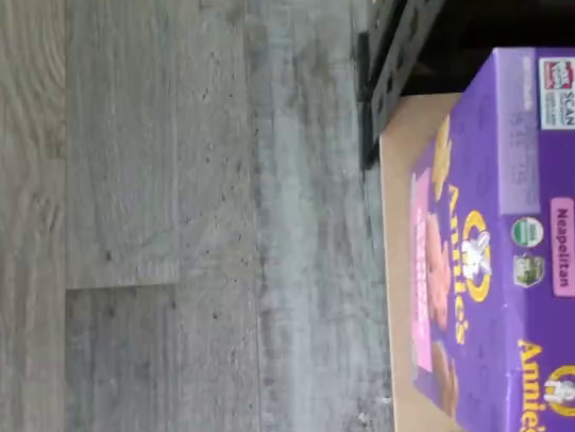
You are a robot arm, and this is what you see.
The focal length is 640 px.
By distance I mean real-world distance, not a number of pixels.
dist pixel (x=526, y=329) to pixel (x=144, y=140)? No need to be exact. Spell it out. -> fourteen inches
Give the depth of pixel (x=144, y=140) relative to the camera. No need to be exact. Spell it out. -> twenty inches
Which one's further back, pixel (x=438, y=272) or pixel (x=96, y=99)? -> pixel (x=96, y=99)
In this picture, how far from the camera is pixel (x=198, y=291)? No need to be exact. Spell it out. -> nineteen inches
